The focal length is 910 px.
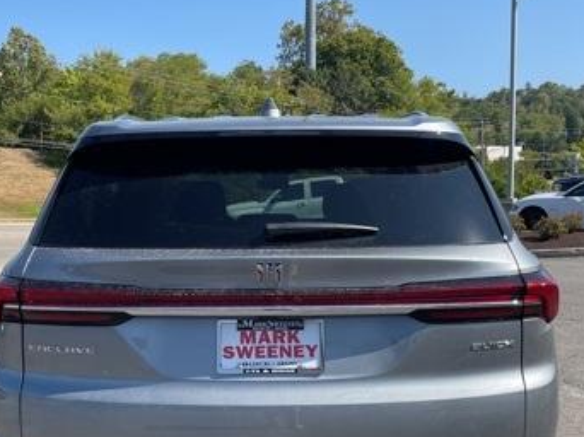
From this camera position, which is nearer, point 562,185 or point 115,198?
point 115,198

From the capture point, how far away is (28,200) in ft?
160

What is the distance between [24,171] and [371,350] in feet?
180

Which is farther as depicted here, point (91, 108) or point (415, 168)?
point (91, 108)

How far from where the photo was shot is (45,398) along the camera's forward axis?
9.61 feet

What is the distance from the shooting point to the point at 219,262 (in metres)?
2.93

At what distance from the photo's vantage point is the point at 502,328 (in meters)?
3.00

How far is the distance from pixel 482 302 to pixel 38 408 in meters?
1.49

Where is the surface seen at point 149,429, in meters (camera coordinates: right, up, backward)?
(-0.46, -0.68, -2.87)

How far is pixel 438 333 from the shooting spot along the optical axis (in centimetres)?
295

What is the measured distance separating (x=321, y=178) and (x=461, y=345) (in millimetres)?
789

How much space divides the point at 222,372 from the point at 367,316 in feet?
1.65

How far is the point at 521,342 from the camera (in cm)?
303

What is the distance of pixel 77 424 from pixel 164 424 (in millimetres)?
291

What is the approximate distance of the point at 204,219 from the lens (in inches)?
123

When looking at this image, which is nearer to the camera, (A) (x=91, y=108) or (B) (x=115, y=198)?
(B) (x=115, y=198)

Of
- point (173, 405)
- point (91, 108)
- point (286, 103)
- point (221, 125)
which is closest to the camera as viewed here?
point (173, 405)

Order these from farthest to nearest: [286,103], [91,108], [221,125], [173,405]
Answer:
[91,108] > [286,103] > [221,125] > [173,405]

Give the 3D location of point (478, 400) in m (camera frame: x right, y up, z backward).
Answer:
(0.61, -0.59, -2.95)

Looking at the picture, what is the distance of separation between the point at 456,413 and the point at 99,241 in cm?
131

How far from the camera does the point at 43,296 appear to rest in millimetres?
2958

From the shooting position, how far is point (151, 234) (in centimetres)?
307

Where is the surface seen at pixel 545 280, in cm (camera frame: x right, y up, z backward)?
(85, -21, -308)
